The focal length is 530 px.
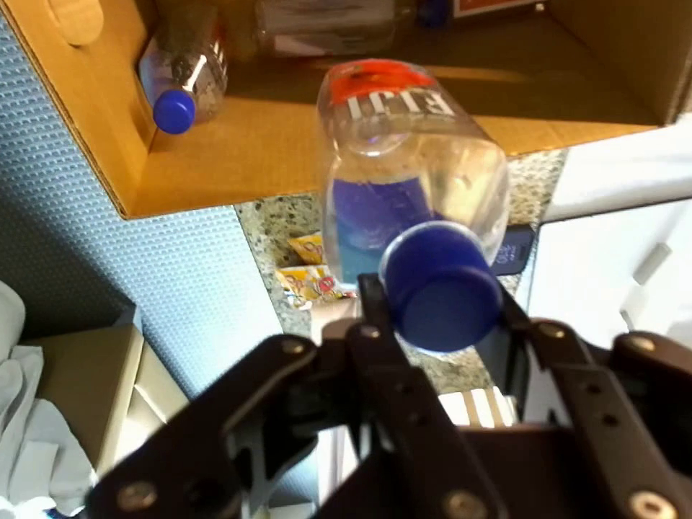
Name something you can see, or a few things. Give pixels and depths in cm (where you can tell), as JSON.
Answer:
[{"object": "capped bottle", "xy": [186, 80], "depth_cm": 41.5}, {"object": "clear bottle", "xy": [412, 151]}]

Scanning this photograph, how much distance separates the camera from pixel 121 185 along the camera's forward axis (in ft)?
1.201

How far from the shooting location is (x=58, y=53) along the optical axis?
0.312 metres

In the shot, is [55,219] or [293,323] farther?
[55,219]

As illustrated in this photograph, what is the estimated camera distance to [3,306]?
1.808 metres

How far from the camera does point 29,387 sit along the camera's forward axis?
1.752 metres

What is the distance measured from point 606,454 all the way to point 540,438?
0.053 feet

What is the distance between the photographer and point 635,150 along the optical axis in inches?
20.69

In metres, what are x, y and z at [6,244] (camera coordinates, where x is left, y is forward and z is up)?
(1.119, 1.721, 0.049)

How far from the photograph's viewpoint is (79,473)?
157.5 cm

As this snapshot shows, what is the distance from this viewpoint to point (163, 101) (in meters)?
0.394

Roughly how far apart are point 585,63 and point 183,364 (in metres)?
2.080

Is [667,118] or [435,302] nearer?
[435,302]

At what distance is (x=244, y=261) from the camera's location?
185.0cm

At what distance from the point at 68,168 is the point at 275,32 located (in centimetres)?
129.7

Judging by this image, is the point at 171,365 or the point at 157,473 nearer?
the point at 157,473

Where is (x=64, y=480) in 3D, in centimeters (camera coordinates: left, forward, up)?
(84.3, 156.6, -66.2)

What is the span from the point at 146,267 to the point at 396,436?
1.889 metres
